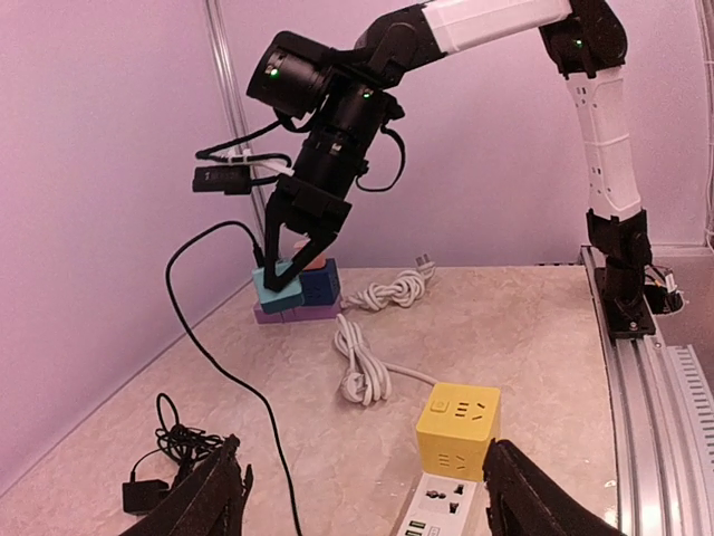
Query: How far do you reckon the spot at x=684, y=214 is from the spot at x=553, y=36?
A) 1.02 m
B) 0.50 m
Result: B) 0.50 m
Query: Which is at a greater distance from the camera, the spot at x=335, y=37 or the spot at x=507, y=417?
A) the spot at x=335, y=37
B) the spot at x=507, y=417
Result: A) the spot at x=335, y=37
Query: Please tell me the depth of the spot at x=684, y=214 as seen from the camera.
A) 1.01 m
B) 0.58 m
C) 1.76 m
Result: B) 0.58 m
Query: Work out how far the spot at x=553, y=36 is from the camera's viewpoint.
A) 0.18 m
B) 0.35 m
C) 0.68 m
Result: B) 0.35 m
